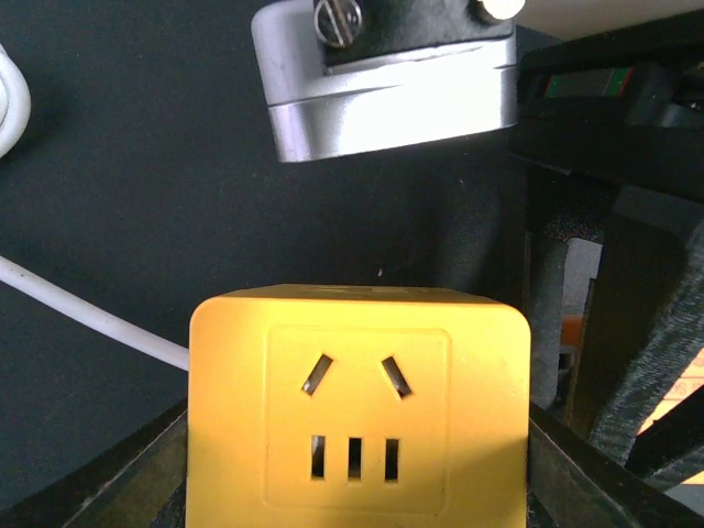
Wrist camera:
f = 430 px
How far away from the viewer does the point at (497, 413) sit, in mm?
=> 71 mm.
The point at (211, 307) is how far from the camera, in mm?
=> 73 mm.
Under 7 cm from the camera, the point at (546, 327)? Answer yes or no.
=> No.
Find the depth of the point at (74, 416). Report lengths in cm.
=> 16.5 cm.
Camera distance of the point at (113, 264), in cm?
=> 16.7 cm.
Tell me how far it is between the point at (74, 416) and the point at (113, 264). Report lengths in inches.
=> 2.4 in.
